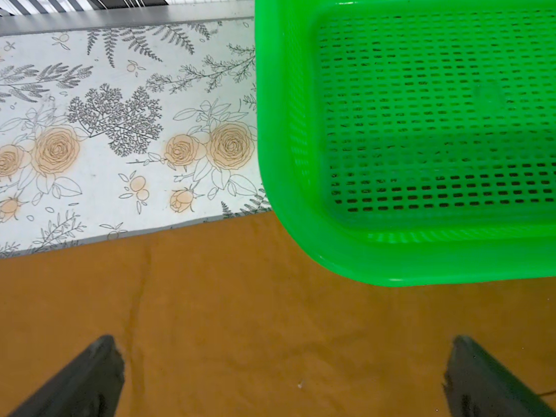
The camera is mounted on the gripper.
Operator: If the gripper were to line up with the green plastic basket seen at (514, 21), would it shift left or right?
Robot: right
Operator: What's the gripper-frame vertical offset between the gripper's line and the green plastic basket (centimeters)?
Robot: 5.6 cm up
Operator: Where along the depth axis is the green plastic basket, counting from the camera (centimeters)?
Robot: around 31.0 cm
